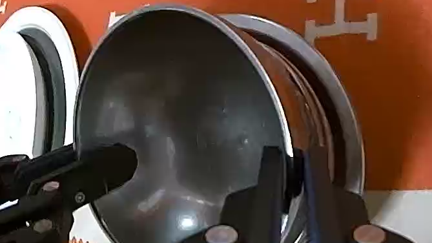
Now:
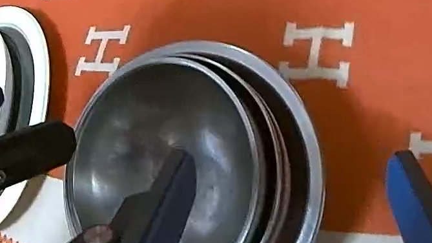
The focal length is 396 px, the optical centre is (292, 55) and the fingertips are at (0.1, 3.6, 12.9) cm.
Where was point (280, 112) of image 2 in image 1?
[308, 81]
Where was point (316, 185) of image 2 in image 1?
[354, 147]
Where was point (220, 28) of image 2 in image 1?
out of view
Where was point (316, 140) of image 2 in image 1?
[348, 100]
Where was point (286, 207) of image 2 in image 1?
[331, 174]
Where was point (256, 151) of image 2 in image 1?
[287, 121]
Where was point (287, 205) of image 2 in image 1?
[332, 172]
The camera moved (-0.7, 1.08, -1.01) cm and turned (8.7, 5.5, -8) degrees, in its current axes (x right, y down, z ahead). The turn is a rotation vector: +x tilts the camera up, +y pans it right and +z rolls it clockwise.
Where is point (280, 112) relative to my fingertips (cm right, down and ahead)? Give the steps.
Match in image 1: (308, 81)
Lens distortion: small
Without the rotation = (308, 81) rotated by (-8.7, -5.5, 8) degrees = (262, 142)
Shift in y = 142 - 112 = 30 px
Pixels from centre = 142 - 55 = 87 px
Depth = (focal length * move down - pixels from centre * move ahead) / shift = (396 * 1.08 - 87 * (-1.01)) / 30 = (427.68 - (-87.87)) / 30 = 515.55 / 30 = 17.2 cm
Right of the camera = (x - centre x) * depth / focal length = (280 - 292) * 17.2 / 396 = -0.5 cm
Down from the camera = (y - centre y) * depth / focal length = (112 - 55) * 17.2 / 396 = 2.5 cm
Offset = (right, down, depth) - fingertips = (-0.5, 2.5, 17.2) - (0.1, 3.6, 12.9) = (-0.6, -1.1, 4.3) cm
Is that point where the fingertips would close? no
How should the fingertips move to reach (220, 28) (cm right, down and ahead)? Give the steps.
Match in image 1: out of view, so can't triangulate
Depth: about 27.0 cm
Right of the camera = (x - centre x) * depth / focal length = (220 - 292) * 27.0 / 396 = -4.9 cm
Down from the camera = (y - centre y) * depth / focal length = (28 - 55) * 27.0 / 396 = -1.8 cm
Offset = (right, down, depth) - fingertips = (-4.9, -1.8, 27.0) - (0.1, 3.6, 12.9) = (-5.0, -5.4, 14.1) cm
Is that point where the fingertips would close? no
